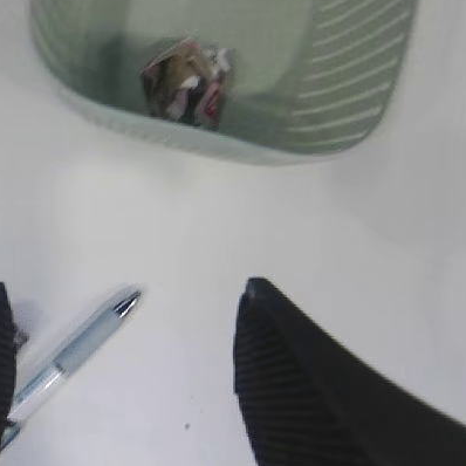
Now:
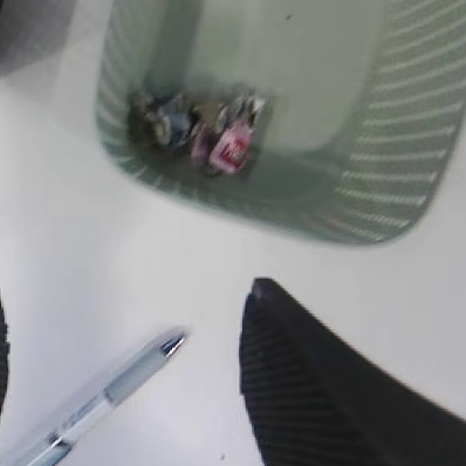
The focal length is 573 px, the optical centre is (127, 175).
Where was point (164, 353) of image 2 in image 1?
[117, 313]
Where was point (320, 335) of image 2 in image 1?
on the gripper
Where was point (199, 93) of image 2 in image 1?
[141, 37]
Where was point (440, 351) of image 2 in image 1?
[400, 292]
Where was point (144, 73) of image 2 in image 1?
[83, 17]
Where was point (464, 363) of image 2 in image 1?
[424, 302]
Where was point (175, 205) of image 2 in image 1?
[121, 156]
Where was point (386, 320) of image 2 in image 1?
[344, 263]
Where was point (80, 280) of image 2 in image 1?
[22, 241]
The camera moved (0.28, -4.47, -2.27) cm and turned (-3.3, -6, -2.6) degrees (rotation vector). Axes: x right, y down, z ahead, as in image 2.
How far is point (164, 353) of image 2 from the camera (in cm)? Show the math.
Same point in image 1: (117, 313)
Lens distortion: small
Without the rotation = (117, 313) rotated by (3.3, 6, 2.6) degrees = (171, 280)
Disparity in y = 280 - 353 = -73 px
Pixels from centre = 280 - 175 = 105 px
Depth = (focal length × move down - pixels from centre × move ahead) / disparity = (573 × (-4.47) - 105 × (-2.27)) / (-73) = (-2561.31 - (-238.35)) / (-73) = -2322.96 / (-73) = 31.8 cm
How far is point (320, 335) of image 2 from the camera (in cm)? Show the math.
Same point in image 1: it moves with the camera, so can't triangulate
Estimated depth ≈ 9.3 cm
